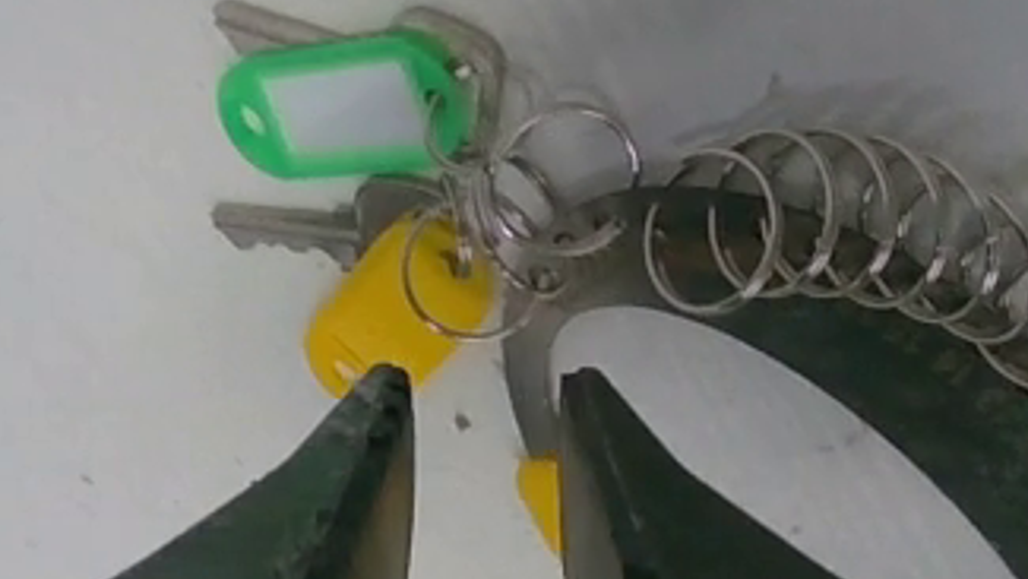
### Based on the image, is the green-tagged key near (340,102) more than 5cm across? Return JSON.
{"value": false}

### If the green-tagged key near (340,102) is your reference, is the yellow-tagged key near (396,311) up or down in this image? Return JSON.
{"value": "down"}

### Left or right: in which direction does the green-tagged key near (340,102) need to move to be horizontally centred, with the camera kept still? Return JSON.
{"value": "right"}

